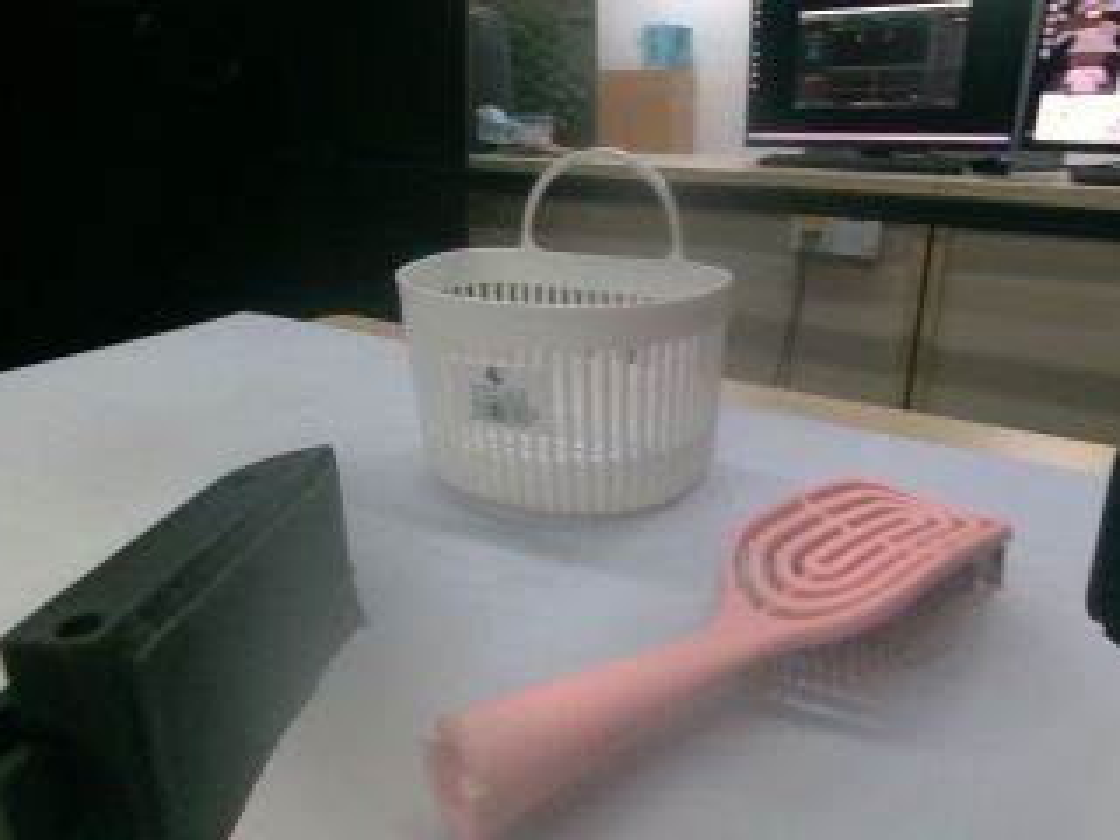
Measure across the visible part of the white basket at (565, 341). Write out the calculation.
Actual span ≈ 14.1 cm
Opposite edges: (414, 363), (725, 310)
Span in the image = √((725 - 414)² + (363 - 310)²) = 315 px
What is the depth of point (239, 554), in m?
0.068
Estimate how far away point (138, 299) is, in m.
1.358
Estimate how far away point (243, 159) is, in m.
1.528
